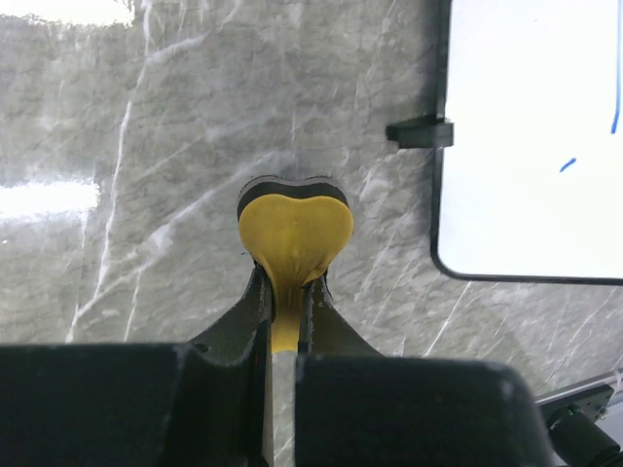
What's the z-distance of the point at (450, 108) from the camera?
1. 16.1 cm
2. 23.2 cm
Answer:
2
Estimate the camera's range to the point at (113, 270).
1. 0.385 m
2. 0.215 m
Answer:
2
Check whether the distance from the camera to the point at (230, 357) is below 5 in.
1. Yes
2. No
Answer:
1
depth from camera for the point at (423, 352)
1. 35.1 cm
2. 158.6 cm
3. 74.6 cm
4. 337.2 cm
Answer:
1
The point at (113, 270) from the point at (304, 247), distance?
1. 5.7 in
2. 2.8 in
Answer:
1
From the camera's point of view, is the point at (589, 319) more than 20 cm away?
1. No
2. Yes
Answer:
2
